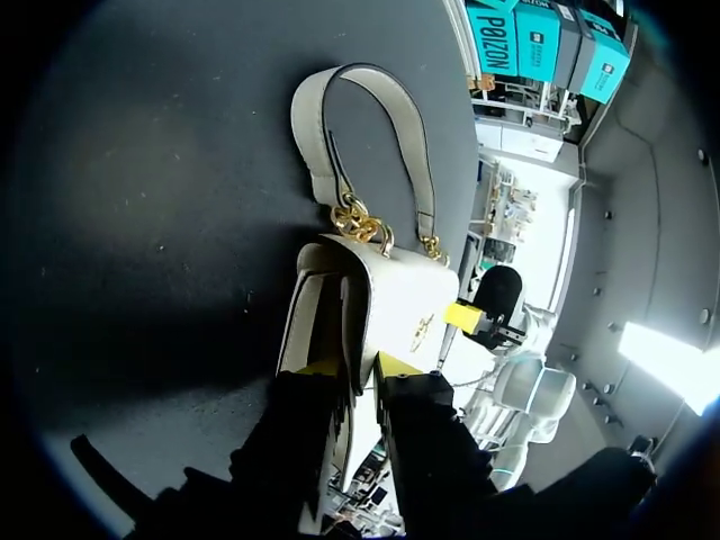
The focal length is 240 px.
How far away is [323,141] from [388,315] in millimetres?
79

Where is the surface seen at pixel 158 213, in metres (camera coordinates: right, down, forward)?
(-0.054, -0.015, 0.046)

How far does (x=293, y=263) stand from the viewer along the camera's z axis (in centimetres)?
9.8

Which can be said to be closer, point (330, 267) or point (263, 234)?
point (263, 234)

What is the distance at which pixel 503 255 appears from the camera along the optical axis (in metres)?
3.969

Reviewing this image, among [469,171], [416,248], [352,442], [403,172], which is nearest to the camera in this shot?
[352,442]

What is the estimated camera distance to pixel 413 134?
0.143 m

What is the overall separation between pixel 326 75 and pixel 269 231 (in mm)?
64

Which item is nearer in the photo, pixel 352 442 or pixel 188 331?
pixel 188 331

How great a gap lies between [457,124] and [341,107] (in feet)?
0.979

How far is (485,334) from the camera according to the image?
28.0 cm

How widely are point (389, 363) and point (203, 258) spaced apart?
0.273 ft

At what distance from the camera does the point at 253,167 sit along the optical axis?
0.226 feet

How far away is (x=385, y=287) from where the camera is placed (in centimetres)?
10.2

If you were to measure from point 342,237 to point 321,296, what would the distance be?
0.028 metres

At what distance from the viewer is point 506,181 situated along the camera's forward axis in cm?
397.1

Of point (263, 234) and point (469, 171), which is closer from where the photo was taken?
point (263, 234)

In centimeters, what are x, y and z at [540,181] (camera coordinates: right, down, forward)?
(368.1, -175.7, 357.3)

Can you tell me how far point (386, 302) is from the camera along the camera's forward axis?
10.4cm

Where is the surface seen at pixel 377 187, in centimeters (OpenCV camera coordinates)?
(1.1, -5.0, 14.2)

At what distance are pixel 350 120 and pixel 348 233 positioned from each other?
58mm

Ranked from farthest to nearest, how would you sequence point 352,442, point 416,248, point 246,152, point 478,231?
1. point 478,231
2. point 416,248
3. point 352,442
4. point 246,152

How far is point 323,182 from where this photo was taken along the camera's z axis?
3.62 inches
